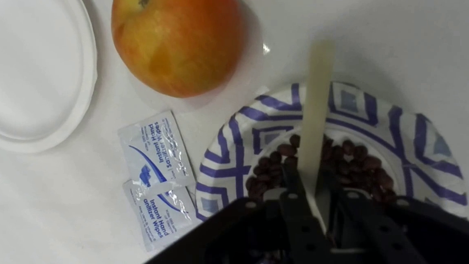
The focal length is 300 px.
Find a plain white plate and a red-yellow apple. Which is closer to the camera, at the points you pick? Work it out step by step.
Plain white plate: pixel (35, 69), depth ≈ 23.7 cm
Red-yellow apple: pixel (178, 45), depth ≈ 14.7 cm
Depths: 14.7 < 23.7
Closer to the camera: red-yellow apple
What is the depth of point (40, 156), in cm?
25.4
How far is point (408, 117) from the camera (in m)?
0.15
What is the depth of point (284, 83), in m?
0.20
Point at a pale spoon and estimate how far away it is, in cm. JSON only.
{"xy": [318, 94], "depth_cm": 14.8}
